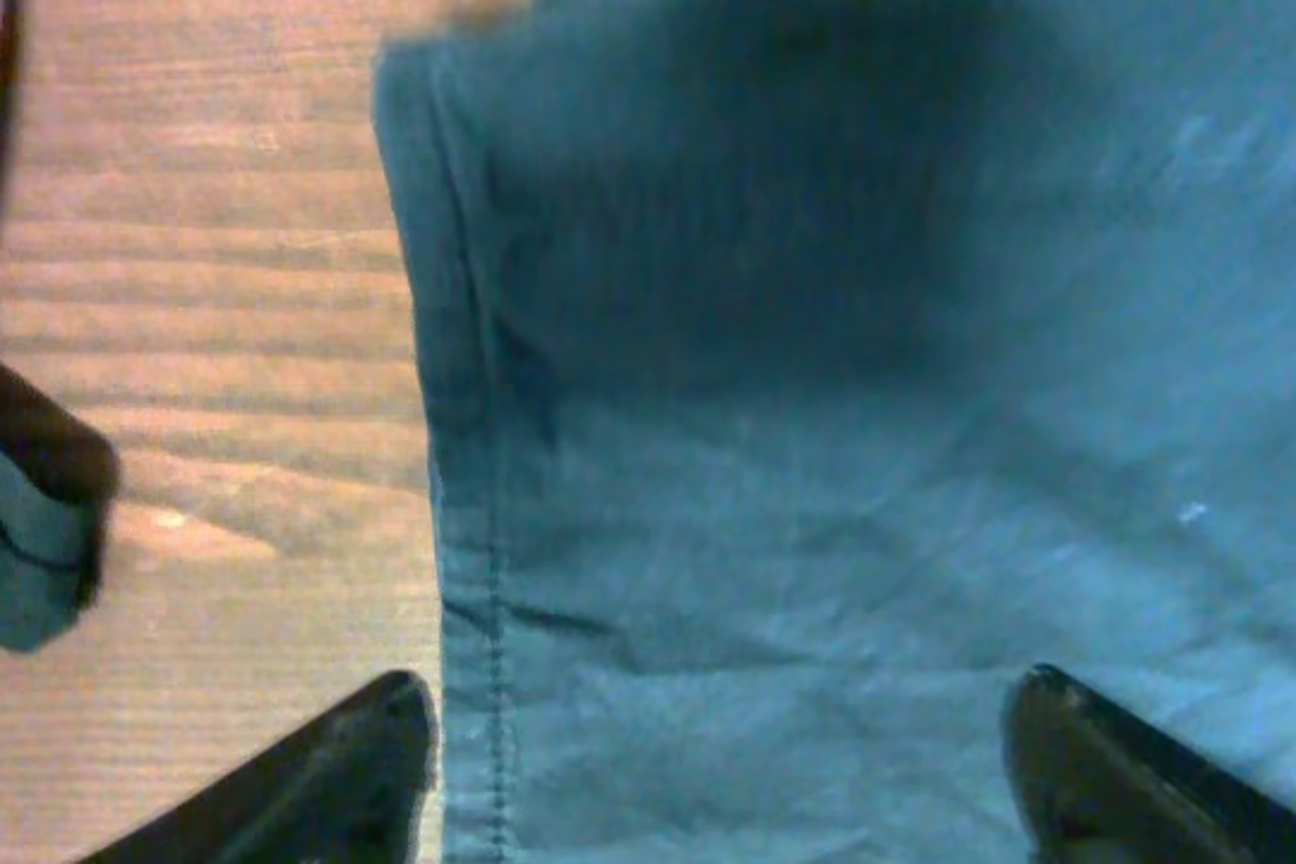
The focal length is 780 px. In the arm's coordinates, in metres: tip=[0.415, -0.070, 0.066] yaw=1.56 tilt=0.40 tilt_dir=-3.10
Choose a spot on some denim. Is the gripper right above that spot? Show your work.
Denim: at (951, 301)
Going straight down, the gripper lands at: (724, 568)
Error right in the picture: about 0.047 m
Error up in the picture: about 0.059 m
Picture right, in the arm's axes = (cos(yaw), sin(yaw)) = (cos(1.56), sin(1.56)) = (0.011, 1.000)
Picture up, in the arm's axes = (-sin(yaw), cos(yaw)) = (-1.000, 0.011)
Move = error right * picture right + error up * picture up = 0.047 * (0.011, 1.000) + 0.059 * (-1.000, 0.011) = (-0.058, 0.048) m
Target = tip + move = (0.415, -0.070) + (-0.058, 0.048) = (0.357, -0.022) m
Length of the move = sqrt((-0.058)^2 + 0.048^2) = 0.075 m
Lined up (within 0.02 m)? 0.075 >= 0.02, so no
